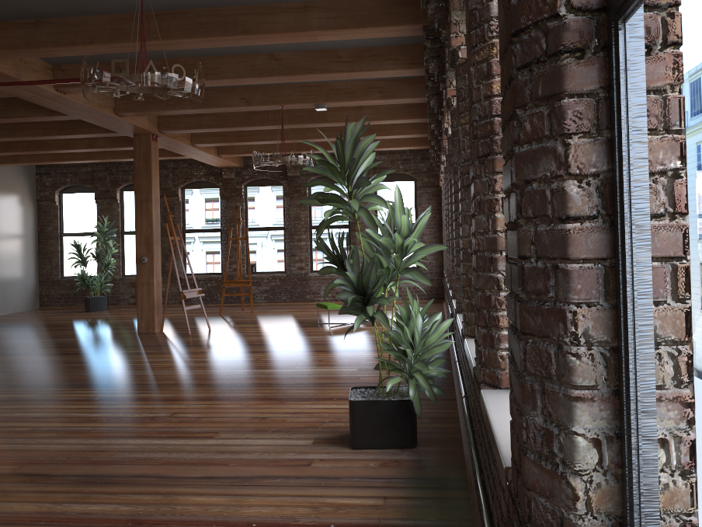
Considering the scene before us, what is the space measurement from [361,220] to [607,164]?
13.9 m

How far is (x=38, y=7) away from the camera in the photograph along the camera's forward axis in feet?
19.2

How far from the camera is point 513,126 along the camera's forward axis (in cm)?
141

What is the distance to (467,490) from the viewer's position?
11.7 ft

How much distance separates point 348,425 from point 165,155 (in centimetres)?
1003

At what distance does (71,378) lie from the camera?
7.10 m

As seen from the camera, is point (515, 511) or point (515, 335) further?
point (515, 511)

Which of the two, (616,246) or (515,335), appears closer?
(616,246)

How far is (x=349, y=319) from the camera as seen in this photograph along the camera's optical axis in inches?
468

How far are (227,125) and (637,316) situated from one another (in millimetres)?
9847

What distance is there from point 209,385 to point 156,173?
529 cm

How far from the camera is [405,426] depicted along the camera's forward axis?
432 cm

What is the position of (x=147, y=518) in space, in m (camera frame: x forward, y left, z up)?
(3.35, 0.97, -1.21)

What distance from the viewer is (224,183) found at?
604 inches

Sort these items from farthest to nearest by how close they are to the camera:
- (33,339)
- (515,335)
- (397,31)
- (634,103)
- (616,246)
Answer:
(33,339), (397,31), (515,335), (616,246), (634,103)

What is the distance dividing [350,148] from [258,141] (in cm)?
793

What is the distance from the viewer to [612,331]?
1.26 meters

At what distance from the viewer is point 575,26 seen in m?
1.25

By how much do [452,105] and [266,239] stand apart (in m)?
9.88

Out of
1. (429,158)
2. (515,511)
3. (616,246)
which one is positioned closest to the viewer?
(616,246)

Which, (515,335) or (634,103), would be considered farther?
(515,335)

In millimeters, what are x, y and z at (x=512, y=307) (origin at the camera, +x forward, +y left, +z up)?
(1531, -360, -97)

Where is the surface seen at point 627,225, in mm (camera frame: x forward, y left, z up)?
(1200, -485, 66)
